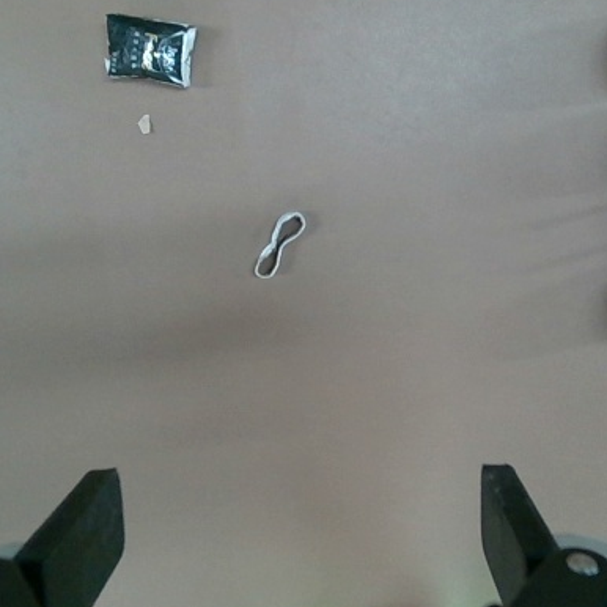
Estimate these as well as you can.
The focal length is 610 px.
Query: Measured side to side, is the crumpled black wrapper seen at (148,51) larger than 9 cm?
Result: No
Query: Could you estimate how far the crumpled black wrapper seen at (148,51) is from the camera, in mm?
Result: About 542 mm
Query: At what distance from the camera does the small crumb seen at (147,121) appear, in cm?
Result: About 58 cm
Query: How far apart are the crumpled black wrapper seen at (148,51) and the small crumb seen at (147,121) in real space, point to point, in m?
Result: About 0.07 m
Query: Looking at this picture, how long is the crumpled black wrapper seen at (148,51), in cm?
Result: About 8 cm
